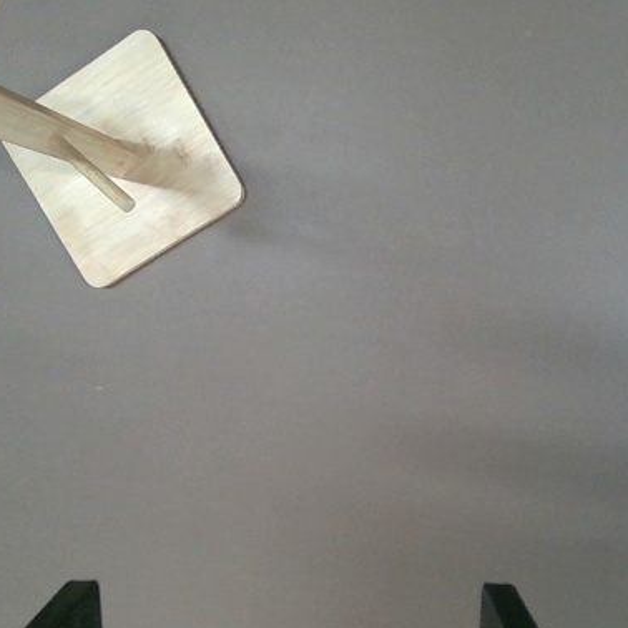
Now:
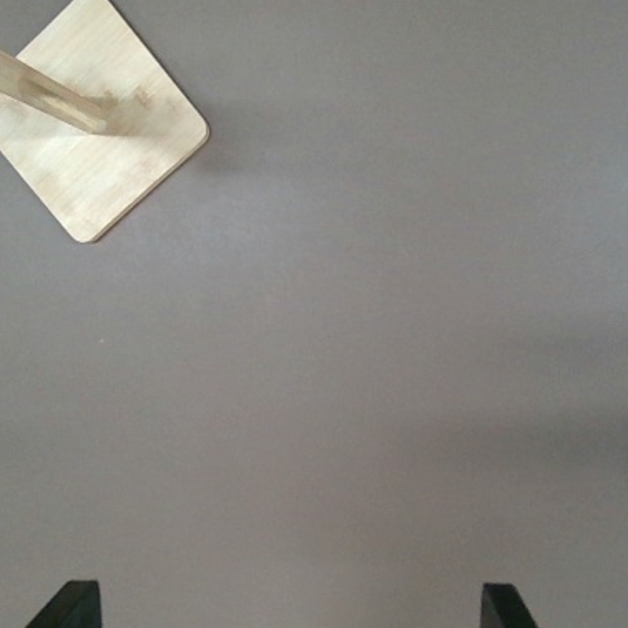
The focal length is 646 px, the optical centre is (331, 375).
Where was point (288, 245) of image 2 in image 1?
[307, 324]
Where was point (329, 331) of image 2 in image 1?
[336, 419]
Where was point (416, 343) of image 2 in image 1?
[423, 445]
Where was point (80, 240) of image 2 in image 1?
[93, 284]
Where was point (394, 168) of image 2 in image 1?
[430, 265]
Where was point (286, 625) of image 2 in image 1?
out of view
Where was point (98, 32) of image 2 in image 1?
[146, 75]
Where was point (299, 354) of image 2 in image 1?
[301, 437]
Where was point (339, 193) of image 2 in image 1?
[369, 281]
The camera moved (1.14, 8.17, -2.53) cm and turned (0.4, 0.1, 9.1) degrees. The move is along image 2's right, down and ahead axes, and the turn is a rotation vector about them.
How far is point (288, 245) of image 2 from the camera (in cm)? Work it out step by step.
In image 1: (307, 324)
Lens distortion: small
With the camera's turn undone = (307, 324) rotated by (-0.4, -0.1, -9.1) degrees = (298, 333)
Parallax in y = 333 - 245 = 88 px
Pixels from centre = 333 - 375 = -42 px
Depth = (focal length * move down - pixels from centre * move ahead) / parallax = (646 * 8.17 - (-42) * (-2.53)) / 88 = (5277.82 - 106.26) / 88 = 5171.56 / 88 = 58.8 cm
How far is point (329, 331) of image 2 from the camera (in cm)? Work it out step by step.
In image 1: (336, 419)
Lens distortion: small
With the camera's turn undone = (336, 419) rotated by (-0.4, -0.1, -9.1) degrees = (342, 422)
Parallax in y = 422 - 331 = 91 px
Pixels from centre = 422 - 375 = 47 px
Depth = (focal length * move down - pixels from centre * move ahead) / parallax = (646 * 8.17 - 47 * (-2.53)) / 91 = (5277.82 - (-118.91)) / 91 = 5396.73 / 91 = 59.3 cm
